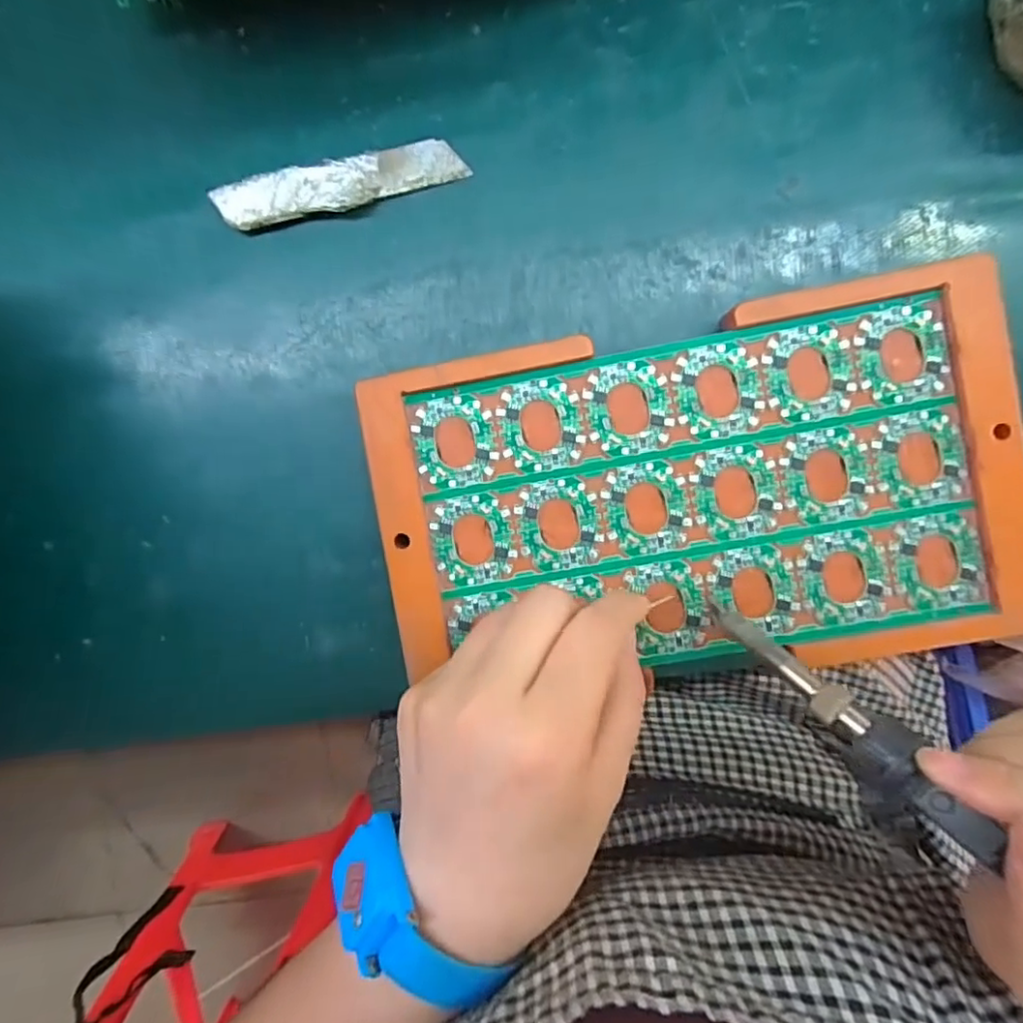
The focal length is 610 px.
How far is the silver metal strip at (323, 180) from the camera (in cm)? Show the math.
Edges: (216, 211), (463, 159)
Actual size: about 10.2 cm
Size in the image = sqrt((463 - 216)^2 + (211 - 159)^2) = 252 px
Distance from the camera = focal length * actual size / size in the image = 610 * 10.2 / 252 = 24.7 cm
